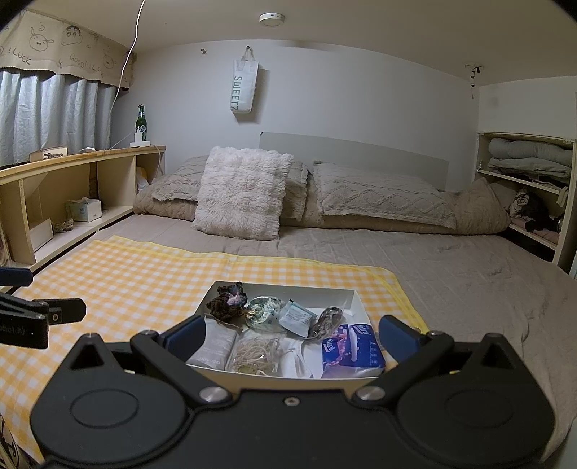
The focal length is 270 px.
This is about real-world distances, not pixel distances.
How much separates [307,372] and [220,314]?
0.197m

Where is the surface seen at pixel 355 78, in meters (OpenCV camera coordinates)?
(0.337, -0.973, 1.269)

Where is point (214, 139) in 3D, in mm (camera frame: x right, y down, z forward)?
(-459, -628, 1381)

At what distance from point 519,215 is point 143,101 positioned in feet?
7.621

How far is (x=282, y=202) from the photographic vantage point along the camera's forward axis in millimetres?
1050

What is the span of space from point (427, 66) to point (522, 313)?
4.879 feet

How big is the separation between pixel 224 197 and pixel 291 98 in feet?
2.469

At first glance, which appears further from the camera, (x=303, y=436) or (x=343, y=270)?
(x=343, y=270)

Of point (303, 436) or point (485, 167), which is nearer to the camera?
point (303, 436)

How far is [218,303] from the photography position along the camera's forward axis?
49.4cm

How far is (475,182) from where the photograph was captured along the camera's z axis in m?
1.390

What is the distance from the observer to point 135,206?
109.6 centimetres

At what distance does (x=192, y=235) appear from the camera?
0.990 meters

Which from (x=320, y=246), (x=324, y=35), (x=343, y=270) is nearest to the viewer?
(x=343, y=270)

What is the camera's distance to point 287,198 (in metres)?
1.145

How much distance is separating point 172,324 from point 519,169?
5.667 ft

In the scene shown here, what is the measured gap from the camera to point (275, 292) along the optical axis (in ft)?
1.938

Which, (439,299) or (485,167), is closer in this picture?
(439,299)

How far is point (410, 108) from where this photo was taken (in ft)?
4.375

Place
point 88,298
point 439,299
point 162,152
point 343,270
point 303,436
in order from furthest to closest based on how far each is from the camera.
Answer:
point 162,152 → point 343,270 → point 439,299 → point 88,298 → point 303,436

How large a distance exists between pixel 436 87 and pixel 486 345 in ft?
5.863

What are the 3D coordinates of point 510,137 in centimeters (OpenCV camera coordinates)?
(128.8, -67.7, 111.6)

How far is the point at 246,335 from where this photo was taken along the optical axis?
475mm
